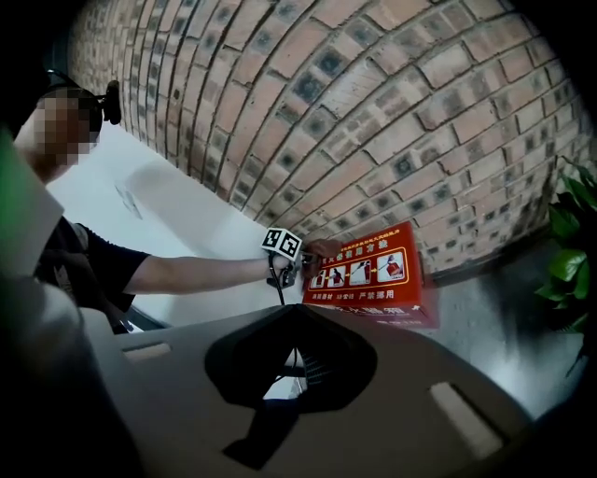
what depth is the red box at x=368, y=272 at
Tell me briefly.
The distance between the lens and the red box at x=368, y=272 is 31.7 centimeters.
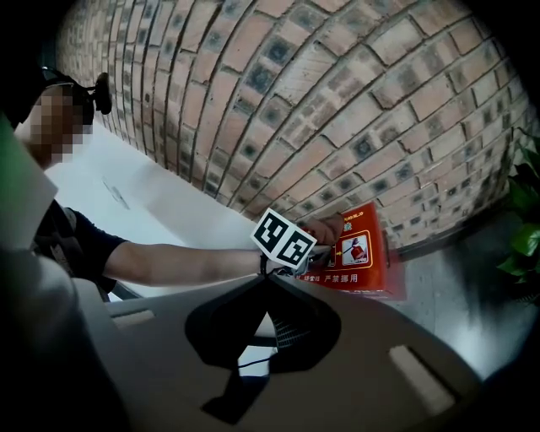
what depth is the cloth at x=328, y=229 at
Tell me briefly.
The distance between the lens and the cloth at x=328, y=229 is 30.6 centimeters.
